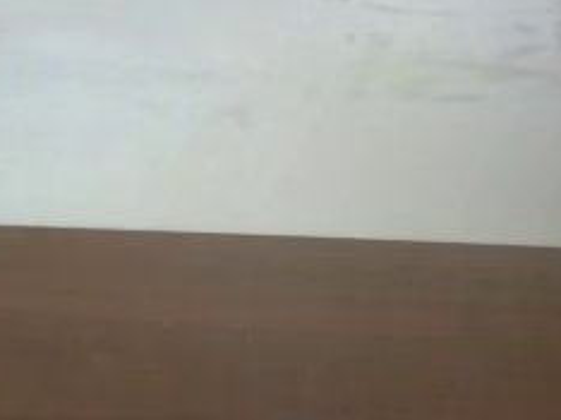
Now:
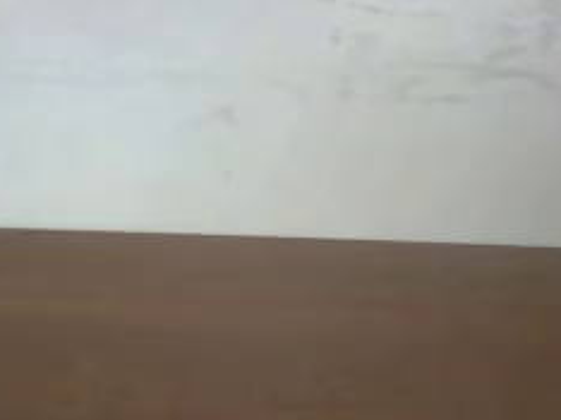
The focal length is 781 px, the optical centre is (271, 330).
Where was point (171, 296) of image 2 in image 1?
[183, 294]
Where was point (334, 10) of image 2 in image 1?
[347, 9]
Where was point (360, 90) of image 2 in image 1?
[373, 89]
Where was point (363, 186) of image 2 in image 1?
[375, 185]
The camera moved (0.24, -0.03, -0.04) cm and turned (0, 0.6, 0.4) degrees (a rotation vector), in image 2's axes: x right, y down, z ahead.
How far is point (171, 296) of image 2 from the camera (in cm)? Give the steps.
Match in image 1: (183, 294)
Lens distortion: small
With the camera's turn undone = (183, 294) rotated by (0, -0.6, -0.4) degrees = (174, 295)
Shift in x = 174 - 171 = 3 px, too small to triangulate
Estimated depth ≈ 54.7 cm
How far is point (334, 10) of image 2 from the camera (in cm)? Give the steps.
Match in image 1: (347, 9)
Lens distortion: small
With the camera's turn undone = (347, 9) rotated by (0, -0.6, -0.4) degrees = (337, 9)
Shift in x = 337 - 334 = 3 px, too small to triangulate
Estimated depth ≈ 54.8 cm
